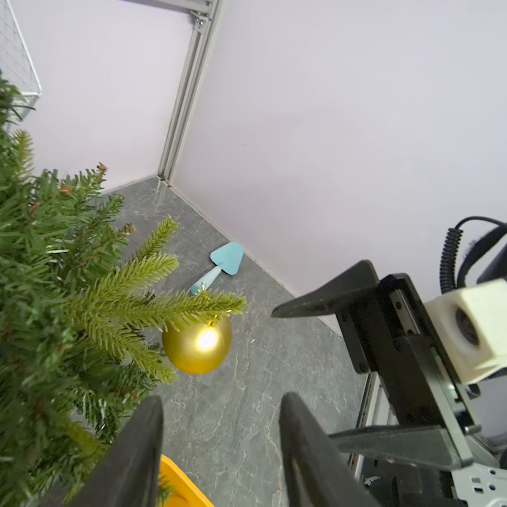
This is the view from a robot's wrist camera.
Q: For the next grasp on the glossy yellow plastic tray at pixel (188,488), shift left or shift right? Reply in plain English.
A: Relative to the gripper, the glossy yellow plastic tray is on the left.
Q: For the next grasp on the matte gold ornament, shift left or shift right? Reply in plain English.
A: Relative to the gripper, the matte gold ornament is on the left.
Q: What's the camera's distance to the matte gold ornament? Roughly is fine. Reply in plain English.
A: The range from the camera to the matte gold ornament is 8 inches.
Q: How far forward, along the gripper's axis, is the glossy yellow plastic tray from the tips of the jaws? Roughly is fine. Reply in plain English.
A: Ignoring sideways offset, the glossy yellow plastic tray is ahead of the fingertips along the gripper's pointing direction by 4 inches.
Q: Along the tool's up/down axis, how far is the glossy yellow plastic tray from the gripper's pointing line? Roughly is fine. Reply in plain English.
A: The vertical component of the glossy yellow plastic tray's offset from the gripper axis, in the wrist image, is 11 inches down.
